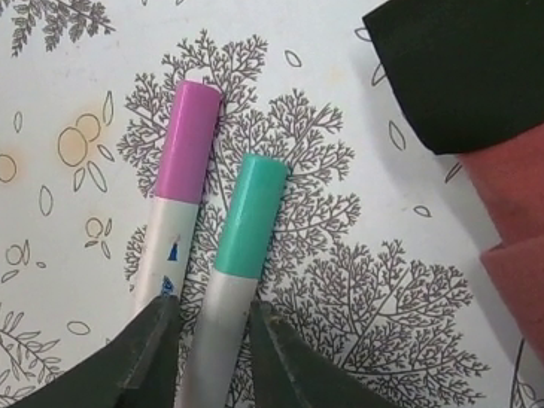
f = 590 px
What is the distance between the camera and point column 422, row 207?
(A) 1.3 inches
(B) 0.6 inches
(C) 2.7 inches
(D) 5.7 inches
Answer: (D) 5.7 inches
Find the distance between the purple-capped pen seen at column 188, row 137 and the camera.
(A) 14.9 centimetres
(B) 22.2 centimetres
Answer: (A) 14.9 centimetres
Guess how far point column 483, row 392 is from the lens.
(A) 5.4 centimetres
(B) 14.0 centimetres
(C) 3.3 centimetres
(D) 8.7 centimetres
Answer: (B) 14.0 centimetres
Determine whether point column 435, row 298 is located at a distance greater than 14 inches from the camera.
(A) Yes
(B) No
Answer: (B) No
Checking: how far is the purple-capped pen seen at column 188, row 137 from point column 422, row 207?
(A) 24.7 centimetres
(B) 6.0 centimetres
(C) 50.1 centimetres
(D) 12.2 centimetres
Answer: (B) 6.0 centimetres
